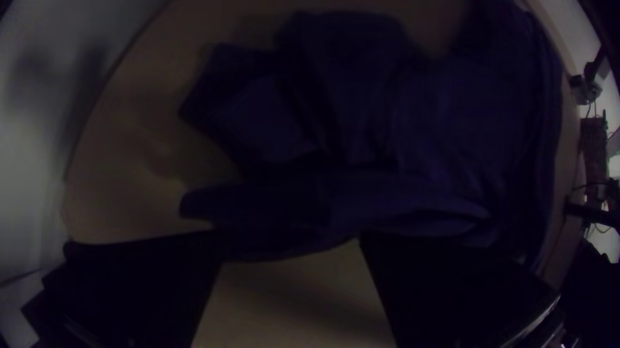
Input: What's the 3D distance pixel (403,118) to pixel (445,172)?
(A) 3 centimetres
(B) 6 centimetres
Output: (B)
Input: Range to pixel (445,172)?
(A) 10 centimetres
(B) 16 centimetres
Output: (B)
Input: Looking at this photo, what's the depth of pixel (201,214)?
(A) 21 centimetres
(B) 13 centimetres
Output: (B)
Input: So which is further, pixel (127,69) or pixel (403,118)?
(A) pixel (403,118)
(B) pixel (127,69)
Output: (B)
Input: Is distance camera to pixel (233,155) smaller than 29 centimetres?
(A) Yes
(B) No
Output: (A)
Input: What distance is pixel (401,196) from the camera at?
(A) 14 centimetres
(B) 9 centimetres
Output: (A)
